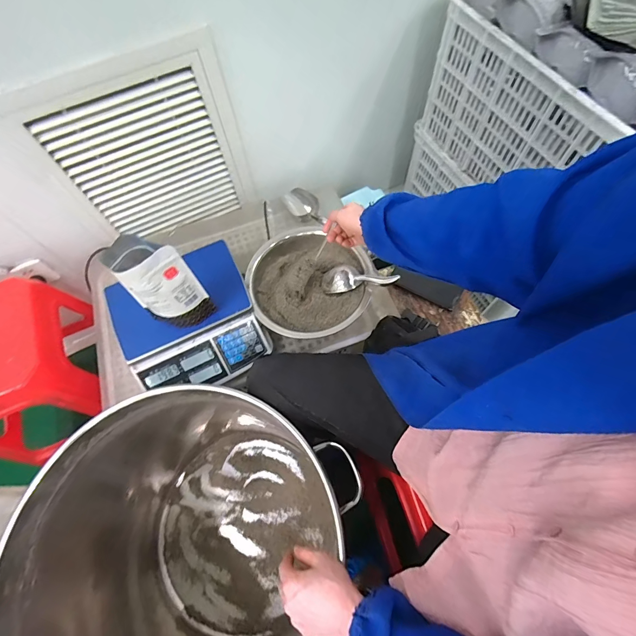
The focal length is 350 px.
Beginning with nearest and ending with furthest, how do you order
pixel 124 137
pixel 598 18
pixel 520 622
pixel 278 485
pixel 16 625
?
pixel 520 622, pixel 16 625, pixel 598 18, pixel 124 137, pixel 278 485

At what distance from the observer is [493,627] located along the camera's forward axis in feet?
1.310

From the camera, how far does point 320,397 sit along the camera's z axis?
0.582 m

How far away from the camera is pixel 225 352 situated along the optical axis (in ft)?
2.361

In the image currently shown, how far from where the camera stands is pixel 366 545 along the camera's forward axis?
0.856 m

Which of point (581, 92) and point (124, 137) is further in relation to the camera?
point (124, 137)

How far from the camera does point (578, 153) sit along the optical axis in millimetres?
692

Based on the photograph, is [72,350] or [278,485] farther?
[72,350]

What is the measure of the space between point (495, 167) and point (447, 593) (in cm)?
91.2

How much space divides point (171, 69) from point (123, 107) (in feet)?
0.439

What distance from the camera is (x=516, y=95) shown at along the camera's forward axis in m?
0.755

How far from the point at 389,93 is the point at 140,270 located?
97.3 cm

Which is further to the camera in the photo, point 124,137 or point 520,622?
point 124,137

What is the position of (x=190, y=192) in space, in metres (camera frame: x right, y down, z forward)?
(-0.363, -0.358, 0.996)

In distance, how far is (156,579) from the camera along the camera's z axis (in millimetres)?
905

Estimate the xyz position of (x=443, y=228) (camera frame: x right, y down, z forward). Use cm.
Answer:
(17.2, -12.2, 47.6)

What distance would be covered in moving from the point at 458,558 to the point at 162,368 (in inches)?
23.14

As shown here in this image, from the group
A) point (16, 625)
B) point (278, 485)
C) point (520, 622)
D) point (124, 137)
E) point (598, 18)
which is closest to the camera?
point (520, 622)

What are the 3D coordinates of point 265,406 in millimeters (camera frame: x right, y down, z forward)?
(-90, 151, 596)

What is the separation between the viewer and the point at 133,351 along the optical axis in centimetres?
67.7

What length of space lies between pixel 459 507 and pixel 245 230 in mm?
799

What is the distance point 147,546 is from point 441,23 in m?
1.525

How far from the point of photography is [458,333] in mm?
606
